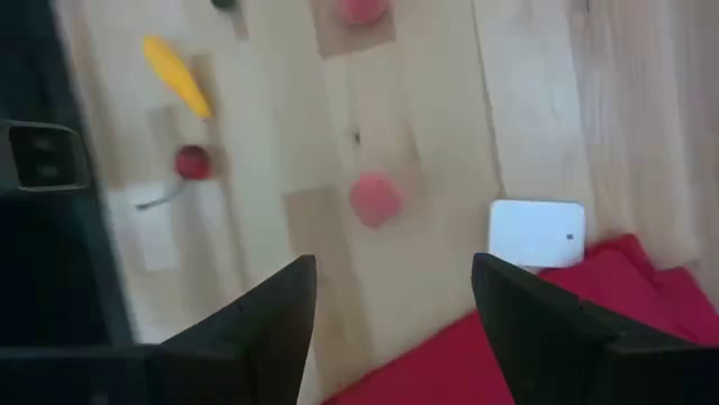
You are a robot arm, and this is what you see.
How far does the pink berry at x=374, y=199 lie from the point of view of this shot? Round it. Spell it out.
twenty-two centimetres
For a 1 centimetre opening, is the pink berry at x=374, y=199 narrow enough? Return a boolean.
false
